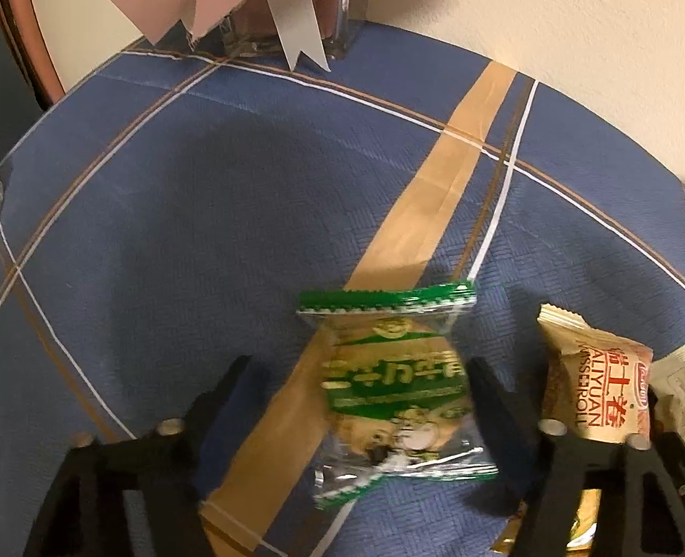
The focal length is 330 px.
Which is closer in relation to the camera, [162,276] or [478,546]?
[478,546]

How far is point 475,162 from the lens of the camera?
16.5 centimetres

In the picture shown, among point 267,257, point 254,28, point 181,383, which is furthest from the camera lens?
point 254,28

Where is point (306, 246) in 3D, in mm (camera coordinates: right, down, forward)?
(-15, -14, 141)

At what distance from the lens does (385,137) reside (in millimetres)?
172

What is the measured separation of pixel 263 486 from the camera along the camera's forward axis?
9.9cm

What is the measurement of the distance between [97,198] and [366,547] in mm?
225

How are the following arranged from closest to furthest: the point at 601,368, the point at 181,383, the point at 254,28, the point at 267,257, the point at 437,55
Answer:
the point at 601,368 → the point at 181,383 → the point at 267,257 → the point at 254,28 → the point at 437,55

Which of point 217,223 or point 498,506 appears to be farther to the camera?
point 217,223

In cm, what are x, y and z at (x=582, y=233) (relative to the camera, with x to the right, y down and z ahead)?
(13.3, -2.5, 14.6)

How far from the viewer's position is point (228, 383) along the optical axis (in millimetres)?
89

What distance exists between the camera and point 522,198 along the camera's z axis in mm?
155

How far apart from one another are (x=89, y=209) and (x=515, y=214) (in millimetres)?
243

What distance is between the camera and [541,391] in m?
0.112

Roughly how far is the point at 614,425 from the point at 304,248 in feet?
0.465

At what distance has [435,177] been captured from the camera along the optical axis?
15.9 centimetres

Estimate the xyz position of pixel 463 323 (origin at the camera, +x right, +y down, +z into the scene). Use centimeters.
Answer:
(4.9, 1.8, 12.6)

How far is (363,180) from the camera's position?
15.7 cm

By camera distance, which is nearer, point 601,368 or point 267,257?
point 601,368

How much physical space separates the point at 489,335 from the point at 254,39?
0.889ft

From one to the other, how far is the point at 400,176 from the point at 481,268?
6.1 centimetres

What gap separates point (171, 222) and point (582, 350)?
0.186 metres

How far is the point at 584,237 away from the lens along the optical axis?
0.475ft
